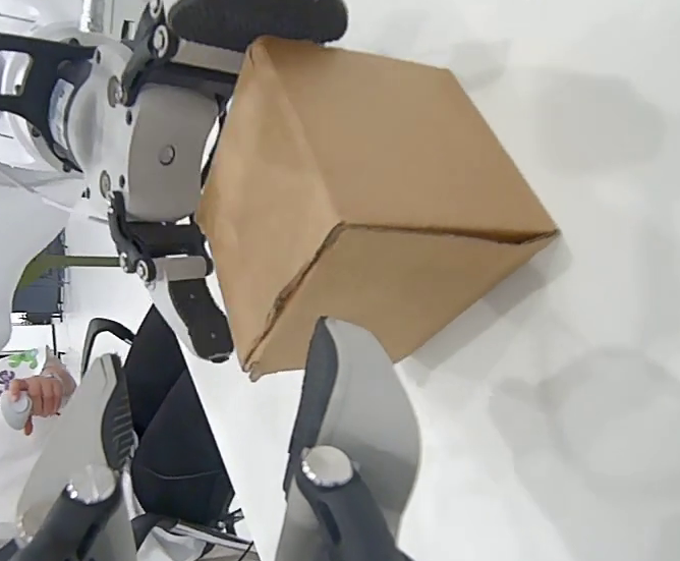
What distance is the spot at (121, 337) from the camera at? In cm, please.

around 92.4 centimeters

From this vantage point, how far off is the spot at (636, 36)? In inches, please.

around 5.8 inches

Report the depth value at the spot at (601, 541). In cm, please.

around 15.0 centimeters

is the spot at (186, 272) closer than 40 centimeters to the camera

yes

